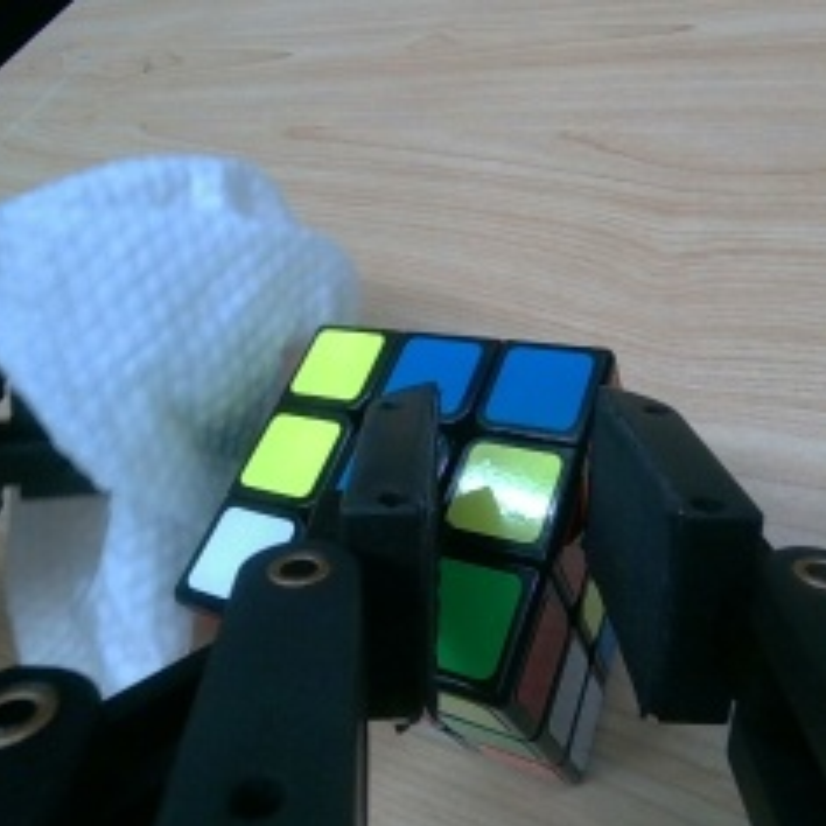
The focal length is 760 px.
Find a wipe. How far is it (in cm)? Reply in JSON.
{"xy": [155, 278], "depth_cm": 12.1}
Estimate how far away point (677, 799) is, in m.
0.129
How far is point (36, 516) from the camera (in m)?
0.137
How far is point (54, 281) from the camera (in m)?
0.116
